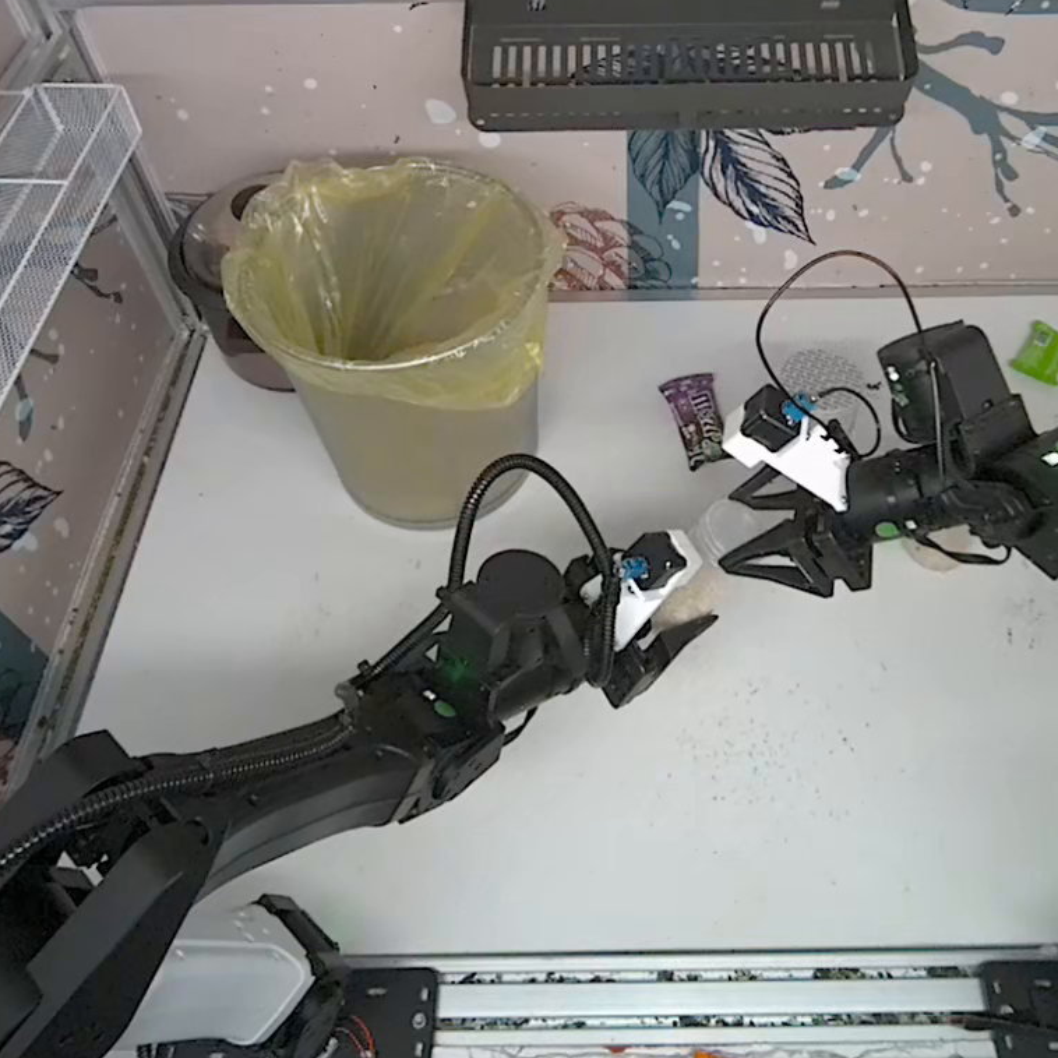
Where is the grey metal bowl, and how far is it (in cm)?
(204, 222), 109.7 cm
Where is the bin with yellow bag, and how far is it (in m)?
(402, 307), 1.051 m
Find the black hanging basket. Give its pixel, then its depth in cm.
(557, 56), 108.7 cm
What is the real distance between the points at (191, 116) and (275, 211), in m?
0.264
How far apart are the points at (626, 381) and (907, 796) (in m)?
0.502
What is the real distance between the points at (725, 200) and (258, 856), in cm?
87.5
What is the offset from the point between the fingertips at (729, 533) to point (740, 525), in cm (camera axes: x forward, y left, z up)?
2.2, -1.1, 0.3
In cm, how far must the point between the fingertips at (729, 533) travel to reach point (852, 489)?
11.3
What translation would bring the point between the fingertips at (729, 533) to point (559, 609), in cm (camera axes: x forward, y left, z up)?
-10.2, 12.0, -3.3
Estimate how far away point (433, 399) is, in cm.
84.2
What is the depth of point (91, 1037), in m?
0.436
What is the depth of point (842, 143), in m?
1.128
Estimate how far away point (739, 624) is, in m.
0.965
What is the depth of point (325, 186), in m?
0.932
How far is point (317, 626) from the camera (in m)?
0.977
